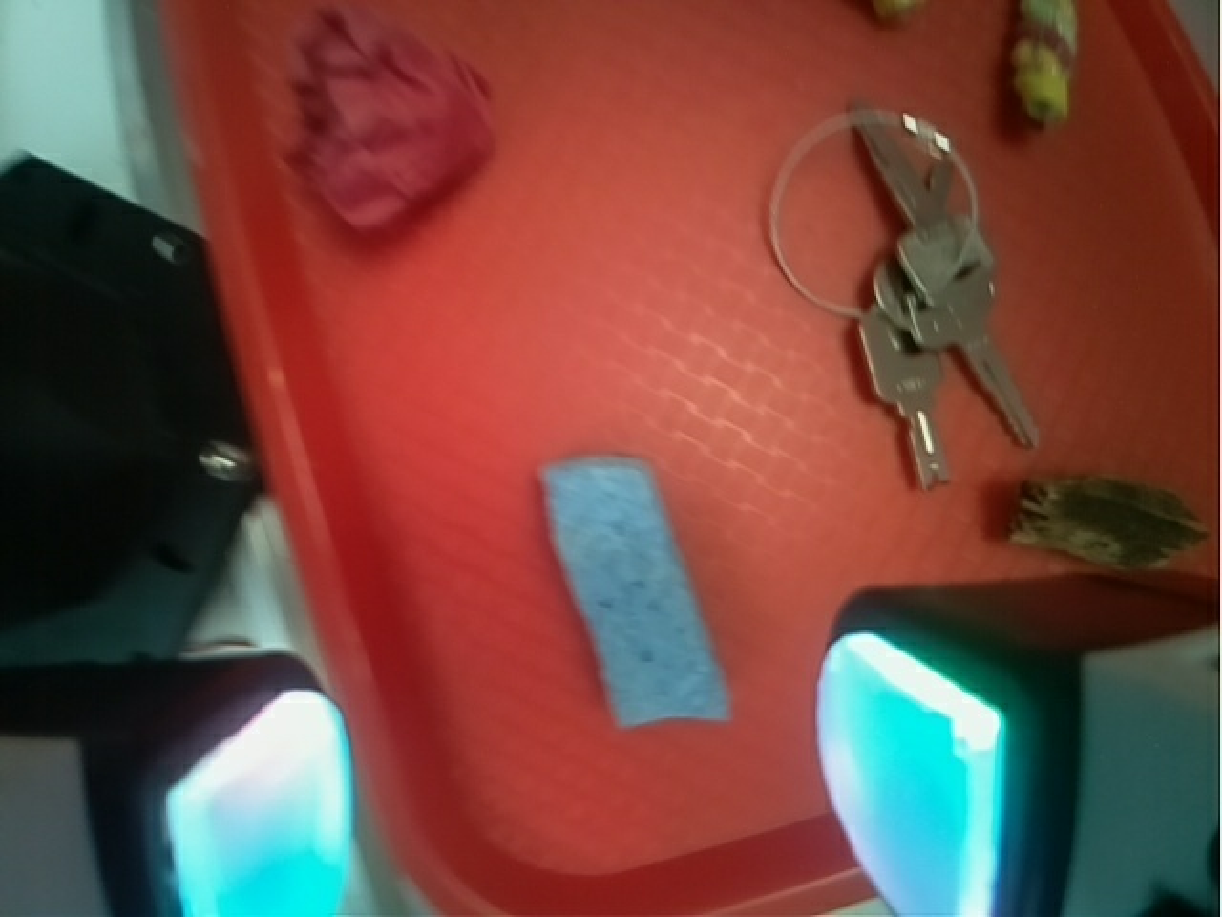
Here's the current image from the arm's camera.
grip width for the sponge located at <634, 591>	1.1 inches
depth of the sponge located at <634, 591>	5.9 inches
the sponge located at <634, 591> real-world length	2.7 inches
